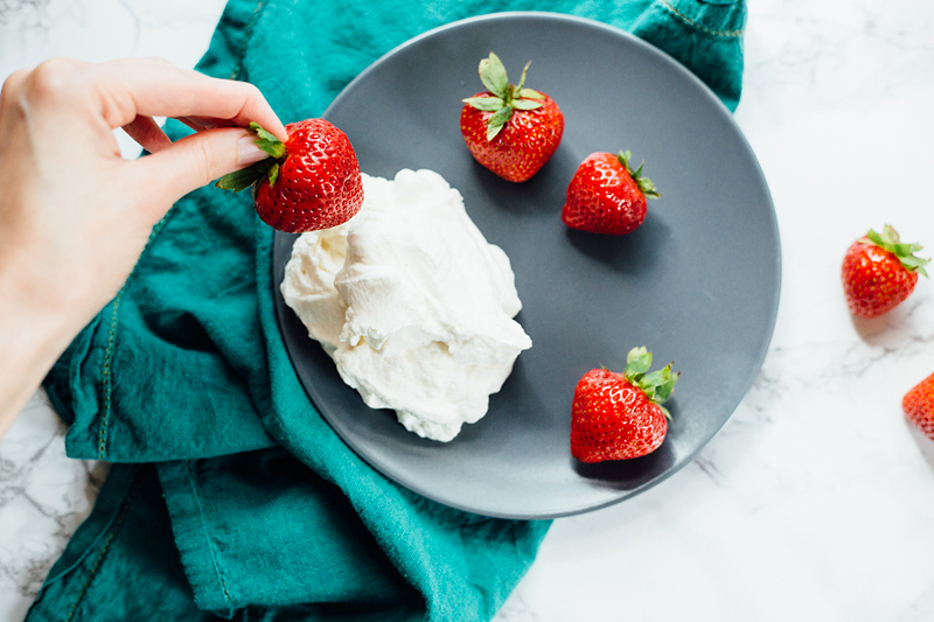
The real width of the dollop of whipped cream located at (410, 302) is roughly 8.4 centimeters.
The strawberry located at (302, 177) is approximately 4.0 centimeters in width.
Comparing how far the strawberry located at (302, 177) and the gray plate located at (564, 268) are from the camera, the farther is the gray plate.
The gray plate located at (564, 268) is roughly 21.8 centimeters across.
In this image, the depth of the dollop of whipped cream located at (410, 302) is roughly 34.4 centimeters.
